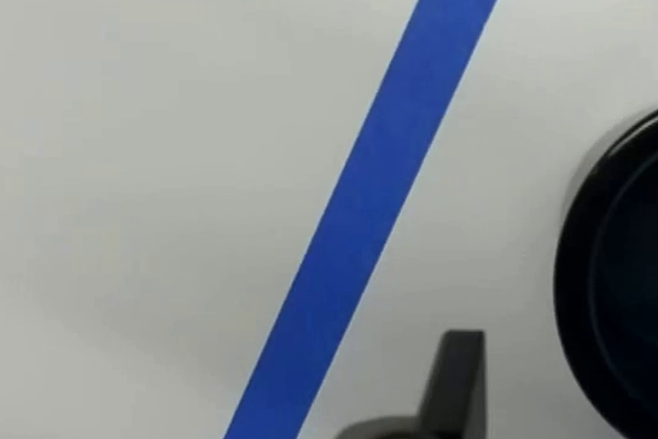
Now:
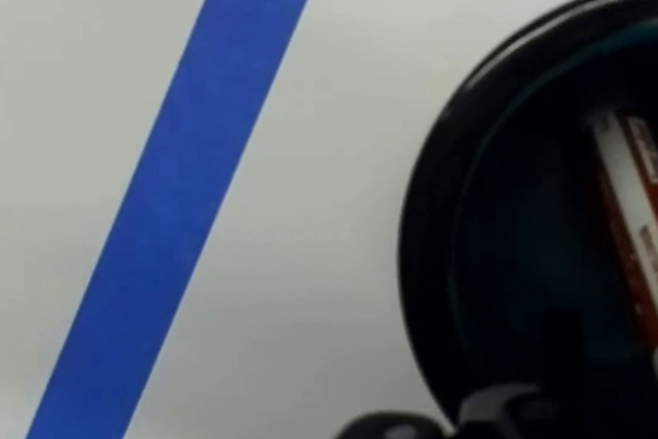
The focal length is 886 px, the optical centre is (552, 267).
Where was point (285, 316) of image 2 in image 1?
[446, 314]
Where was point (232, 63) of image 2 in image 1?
[411, 103]
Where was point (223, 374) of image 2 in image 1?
[394, 360]
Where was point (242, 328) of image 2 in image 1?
[410, 323]
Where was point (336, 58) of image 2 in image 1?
[496, 100]
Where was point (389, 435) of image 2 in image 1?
on the gripper
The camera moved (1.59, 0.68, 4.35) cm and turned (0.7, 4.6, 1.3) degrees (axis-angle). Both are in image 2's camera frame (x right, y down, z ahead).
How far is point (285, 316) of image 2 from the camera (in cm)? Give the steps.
Match in image 1: (446, 314)
Lens distortion: small
With the camera's turn undone = (446, 314) rotated by (-0.7, -4.6, -1.3) degrees = (374, 329)
Shift in x = 374 - 285 = 89 px
Pixels from centre = 374 - 552 = -178 px
Depth = (focal length · move right - pixels from centre · move ahead) / shift = (886 · 1.59 - (-178) · 4.35) / 89 = (1408.74 - (-774.3)) / 89 = 2183.04 / 89 = 24.5 cm
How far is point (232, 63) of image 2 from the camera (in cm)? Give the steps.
Match in image 1: (411, 103)
Lens distortion: small
With the camera's turn undone = (411, 103) rotated by (-0.7, -4.6, -1.3) degrees = (334, 116)
Shift in x = 334 - 232 = 102 px
Pixels from centre = 334 - 552 = -218 px
Depth = (focal length · move right - pixels from centre · move ahead) / shift = (886 · 1.59 - (-218) · 4.35) / 102 = (1408.74 - (-948.3)) / 102 = 2357.04 / 102 = 23.1 cm
